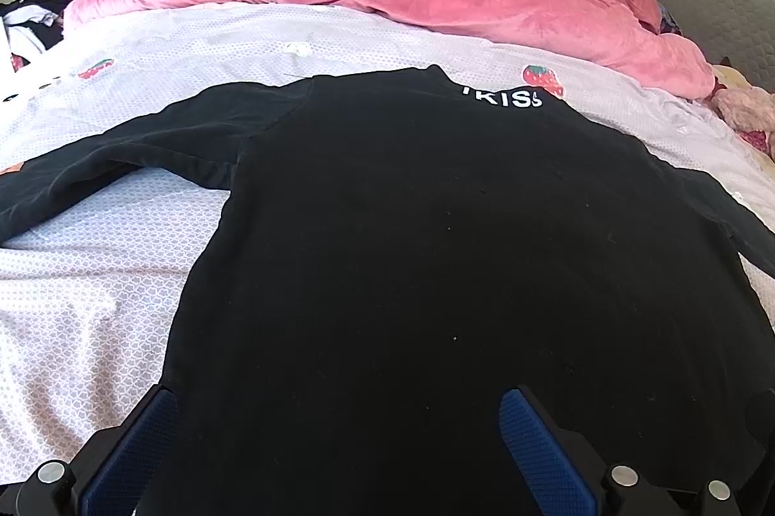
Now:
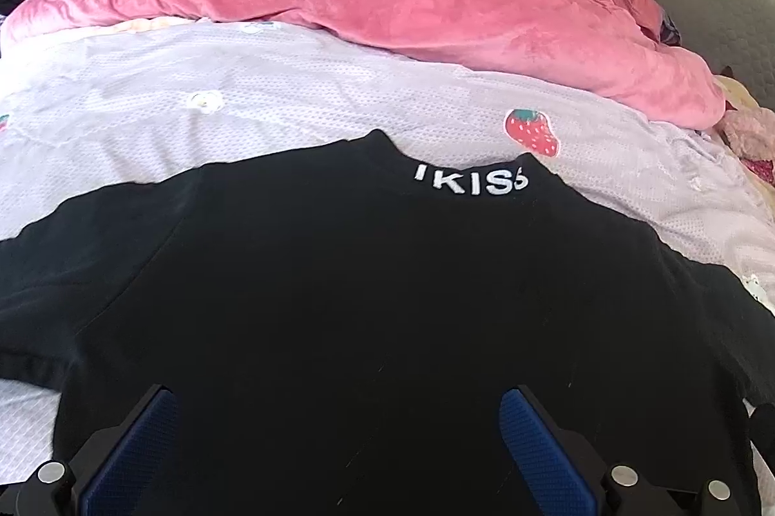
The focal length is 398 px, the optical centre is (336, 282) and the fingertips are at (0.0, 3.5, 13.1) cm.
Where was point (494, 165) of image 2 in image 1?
[517, 88]
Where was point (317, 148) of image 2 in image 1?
[394, 71]
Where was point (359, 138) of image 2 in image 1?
[422, 68]
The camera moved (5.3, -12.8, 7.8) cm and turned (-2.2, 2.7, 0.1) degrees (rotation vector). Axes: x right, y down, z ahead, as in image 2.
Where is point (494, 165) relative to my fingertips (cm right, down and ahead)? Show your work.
Same point in image 1: (517, 88)
Lens distortion: too large to triangulate
Depth ~ 27.2 cm
Right of the camera ~ 11.8 cm
Down from the camera ~ -8.8 cm
Offset = (right, down, depth) - fingertips = (11.8, -8.8, 27.2) - (0.0, 3.5, 13.1) = (11.8, -12.3, 14.1) cm
Between the fingers? no
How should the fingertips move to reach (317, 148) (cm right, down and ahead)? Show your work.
Same point in image 1: (394, 71)
Lens distortion: too large to triangulate
Depth ~ 26.5 cm
Right of the camera ~ -1.3 cm
Down from the camera ~ -9.3 cm
Offset = (right, down, depth) - fingertips = (-1.3, -9.3, 26.5) - (0.0, 3.5, 13.1) = (-1.3, -12.8, 13.4) cm
Between the fingers? no
